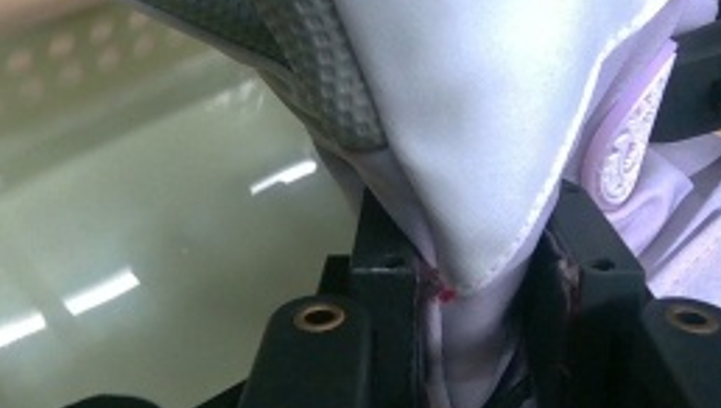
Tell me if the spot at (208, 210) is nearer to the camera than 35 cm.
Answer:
yes
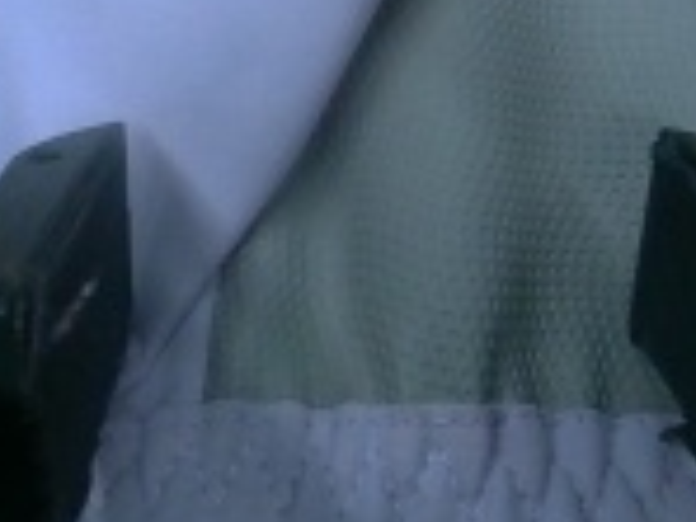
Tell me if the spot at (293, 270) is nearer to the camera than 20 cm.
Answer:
yes
